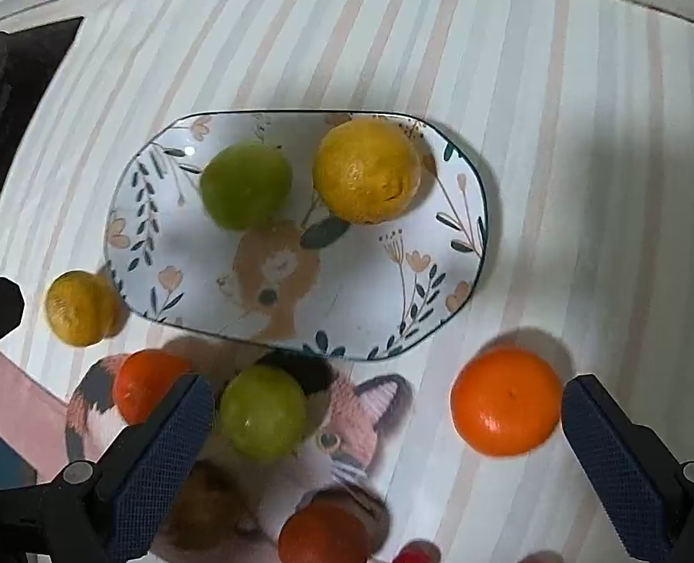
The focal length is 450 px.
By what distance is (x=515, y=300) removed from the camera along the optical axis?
0.872 feet

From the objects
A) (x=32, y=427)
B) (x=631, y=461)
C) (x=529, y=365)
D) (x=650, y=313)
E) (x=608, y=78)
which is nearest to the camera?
(x=631, y=461)

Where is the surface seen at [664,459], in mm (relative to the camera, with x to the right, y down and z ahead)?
(60, 36, 66)

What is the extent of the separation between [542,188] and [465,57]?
121 mm

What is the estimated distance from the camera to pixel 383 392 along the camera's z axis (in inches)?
10.84

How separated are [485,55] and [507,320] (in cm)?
20.2

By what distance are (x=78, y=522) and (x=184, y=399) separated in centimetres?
4.3

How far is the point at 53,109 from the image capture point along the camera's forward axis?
409mm

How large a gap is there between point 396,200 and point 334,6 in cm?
22.1

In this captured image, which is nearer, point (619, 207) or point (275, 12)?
point (619, 207)

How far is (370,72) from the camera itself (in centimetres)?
31.8

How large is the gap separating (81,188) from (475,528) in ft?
1.423

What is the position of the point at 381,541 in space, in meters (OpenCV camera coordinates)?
(0.019, 0.171, 0.257)

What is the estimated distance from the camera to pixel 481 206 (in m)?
0.251

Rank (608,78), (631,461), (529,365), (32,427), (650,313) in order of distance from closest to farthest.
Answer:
(631,461) < (529,365) < (650,313) < (608,78) < (32,427)

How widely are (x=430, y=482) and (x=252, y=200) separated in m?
0.205

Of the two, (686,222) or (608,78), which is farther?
(608,78)

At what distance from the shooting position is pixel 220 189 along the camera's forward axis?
259 mm

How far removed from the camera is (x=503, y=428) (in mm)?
212

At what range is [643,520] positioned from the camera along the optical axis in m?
0.061

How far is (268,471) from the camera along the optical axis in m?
0.282

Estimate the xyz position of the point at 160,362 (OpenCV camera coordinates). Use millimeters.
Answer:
(-122, 54, 271)

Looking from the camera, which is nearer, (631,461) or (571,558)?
(631,461)
